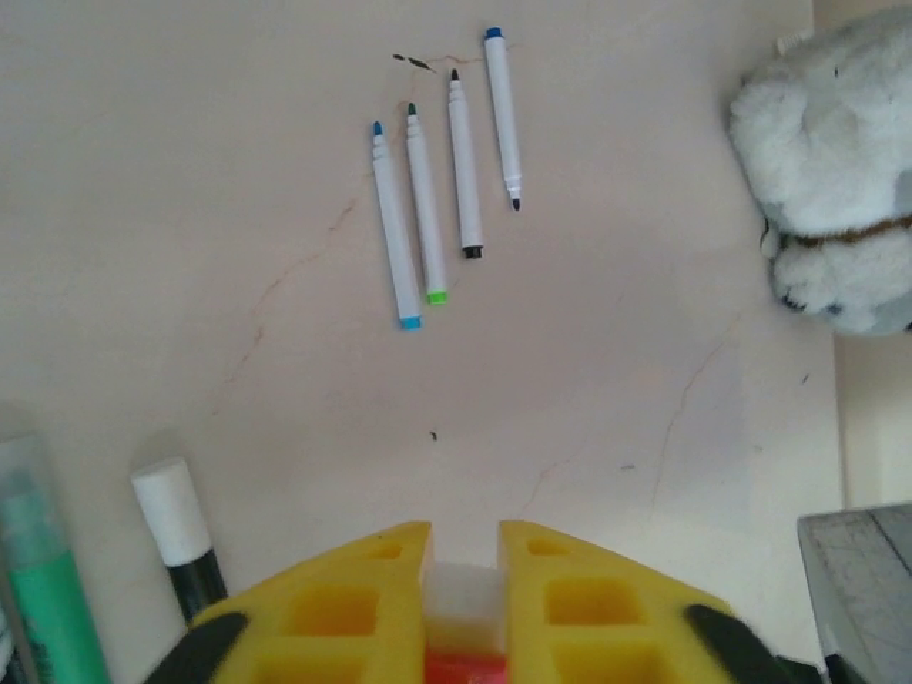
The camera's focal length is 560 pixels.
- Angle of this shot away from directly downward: 37°
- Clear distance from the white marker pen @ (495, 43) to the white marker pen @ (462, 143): 0.02 m
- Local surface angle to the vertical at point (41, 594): 85°
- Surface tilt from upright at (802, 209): 0°
